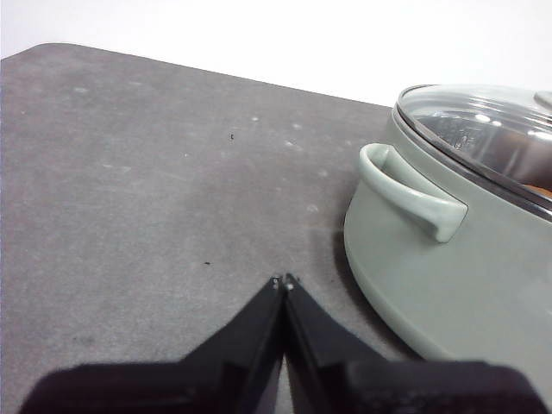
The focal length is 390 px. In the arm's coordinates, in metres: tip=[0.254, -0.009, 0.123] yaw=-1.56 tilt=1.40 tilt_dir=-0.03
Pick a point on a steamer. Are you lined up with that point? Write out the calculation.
Steamer: at (448, 285)
Where the gripper would land if it went straight down: below the image
Error right in the image ≈ 0.115 m
Error up in the image ≈ 0.082 m
Image right, in the arm's axes = (cos(yaw), sin(yaw)) = (cos(-1.56), sin(-1.56)) = (0.011, -1.000)
Image up, in the arm's axes = (-sin(yaw), cos(yaw)) = (1.000, 0.011)
Move = error right * image right + error up * image up = 0.115 * (0.011, -1.000) + 0.082 * (1.000, 0.011) = (0.083, -0.114) m
New position = tip + move = (0.254, -0.009) + (0.083, -0.114) = (0.337, -0.123) m
Length of the move = sqrt(0.083^2 + (-0.114)^2) = 0.141 m
Lined up (within 0.02 m)? 0.141 >= 0.02, so no
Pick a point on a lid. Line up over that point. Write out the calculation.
Lid: at (483, 129)
Where the gripper would land if it went straight down: below the image
Error right in the image ≈ 0.174 m
Error up in the image ≈ 0.224 m
Image right, in the arm's axes = (cos(yaw), sin(yaw)) = (cos(-1.56), sin(-1.56)) = (0.011, -1.000)
Image up, in the arm's axes = (-sin(yaw), cos(yaw)) = (1.000, 0.011)
Move = error right * image right + error up * image up = 0.174 * (0.011, -1.000) + 0.224 * (1.000, 0.011) = (0.226, -0.172) m
New position = tip + move = (0.254, -0.009) + (0.226, -0.172) = (0.480, -0.181) m
Length of the move = sqrt(0.226^2 + (-0.172)^2) = 0.284 m
Lined up to begin with (within 0.02 m)? 0.284 >= 0.02, so no
